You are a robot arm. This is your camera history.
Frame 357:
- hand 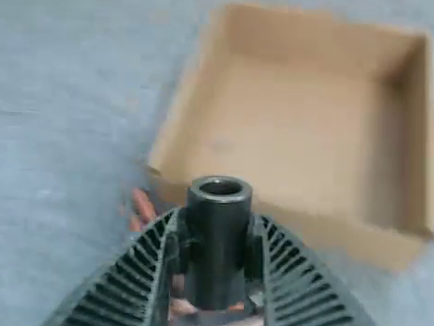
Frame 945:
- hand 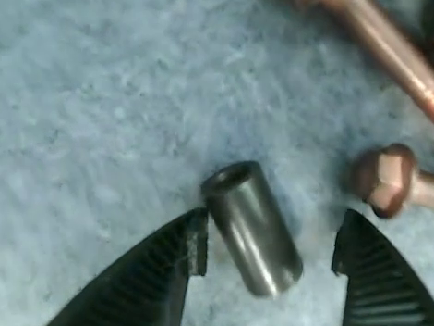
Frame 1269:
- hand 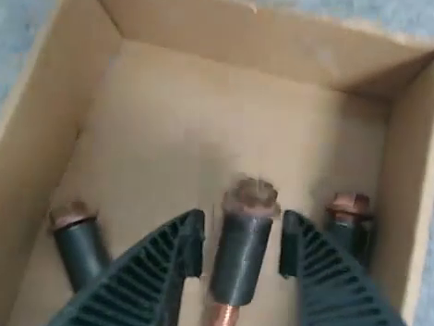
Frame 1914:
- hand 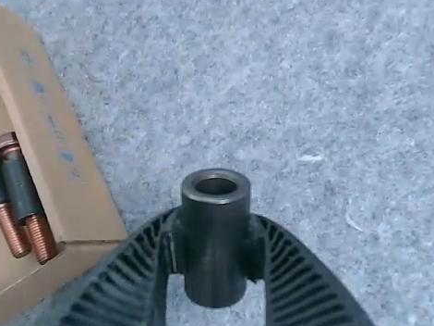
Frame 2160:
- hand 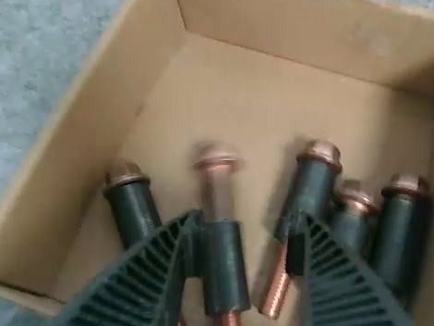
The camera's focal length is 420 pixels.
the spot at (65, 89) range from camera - 22.3 centimeters
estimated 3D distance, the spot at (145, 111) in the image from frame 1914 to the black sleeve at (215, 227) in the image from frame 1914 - 13.5 centimeters
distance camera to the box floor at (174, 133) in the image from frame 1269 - 19.5 centimeters
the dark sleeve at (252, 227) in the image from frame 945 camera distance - 10.9 centimeters
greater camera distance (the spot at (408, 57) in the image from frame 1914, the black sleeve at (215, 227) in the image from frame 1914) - the spot at (408, 57) in the image from frame 1914
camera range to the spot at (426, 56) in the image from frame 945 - 10.3 centimeters
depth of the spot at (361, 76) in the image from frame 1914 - 19.9 centimeters
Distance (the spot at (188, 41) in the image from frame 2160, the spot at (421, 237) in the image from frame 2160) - 14.9 centimeters
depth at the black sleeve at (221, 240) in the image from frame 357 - 11.7 centimeters
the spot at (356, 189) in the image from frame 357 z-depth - 26.9 centimeters
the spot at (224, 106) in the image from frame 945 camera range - 11.2 centimeters
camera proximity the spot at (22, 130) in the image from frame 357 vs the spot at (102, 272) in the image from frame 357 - the spot at (102, 272) in the image from frame 357
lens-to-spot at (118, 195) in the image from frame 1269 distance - 19.0 centimeters
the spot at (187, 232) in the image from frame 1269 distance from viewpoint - 10.9 centimeters
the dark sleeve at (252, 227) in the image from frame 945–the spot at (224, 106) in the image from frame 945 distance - 3.3 centimeters
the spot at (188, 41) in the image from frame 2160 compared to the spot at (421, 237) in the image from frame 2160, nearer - the spot at (421, 237) in the image from frame 2160
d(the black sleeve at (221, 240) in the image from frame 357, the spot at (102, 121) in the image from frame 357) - 22.0 centimeters
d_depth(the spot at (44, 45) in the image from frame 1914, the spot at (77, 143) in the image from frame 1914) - 3.5 centimeters
